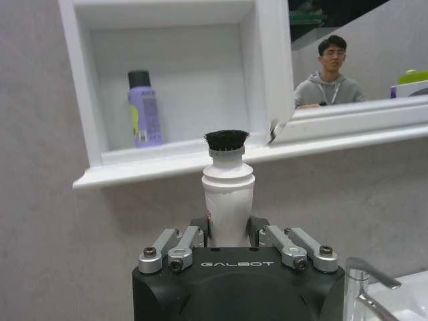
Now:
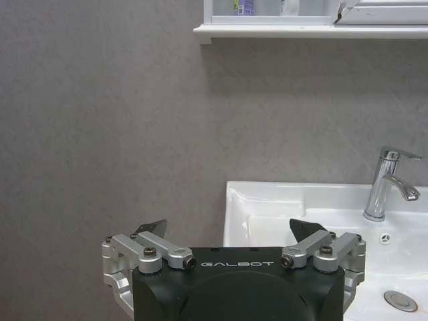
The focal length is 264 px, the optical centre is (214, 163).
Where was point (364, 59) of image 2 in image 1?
[303, 160]
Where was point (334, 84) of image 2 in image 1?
[277, 193]
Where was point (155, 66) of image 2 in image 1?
[32, 214]
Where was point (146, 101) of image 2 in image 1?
[26, 263]
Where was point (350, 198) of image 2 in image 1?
hidden
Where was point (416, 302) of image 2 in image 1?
out of view
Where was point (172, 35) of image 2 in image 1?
[51, 168]
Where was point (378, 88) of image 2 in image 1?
[324, 188]
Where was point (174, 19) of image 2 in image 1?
[50, 148]
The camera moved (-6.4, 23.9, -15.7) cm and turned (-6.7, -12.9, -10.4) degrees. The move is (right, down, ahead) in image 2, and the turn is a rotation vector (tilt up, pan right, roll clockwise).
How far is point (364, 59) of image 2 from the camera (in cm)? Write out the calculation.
Same point in image 1: (303, 160)
Lens distortion: small
With the camera's turn undone = (303, 160) rotated by (6.7, 12.9, 10.4) degrees = (378, 151)
Parallax in y = 151 - 59 = 92 px
Pixels from centre = 151 - 163 = -12 px
Depth = (focal length * move down - pixels from centre * move ahead) / parallax = (264 * 23.9 - (-12) * (-15.7)) / 92 = (6309.6 - 188.4) / 92 = 6121.2 / 92 = 66.5 cm
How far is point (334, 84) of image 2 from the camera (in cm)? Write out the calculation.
Same point in image 1: (277, 193)
Lens distortion: small
With the camera's turn undone = (277, 193) rotated by (6.7, 12.9, 10.4) degrees = (339, 181)
Parallax in y = 181 - 84 = 97 px
Pixels from centre = 181 - 163 = 18 px
Depth = (focal length * move down - pixels from centre * move ahead) / parallax = (264 * 23.9 - 18 * (-15.7)) / 97 = (6309.6 - (-282.6)) / 97 = 6592.2 / 97 = 68.0 cm
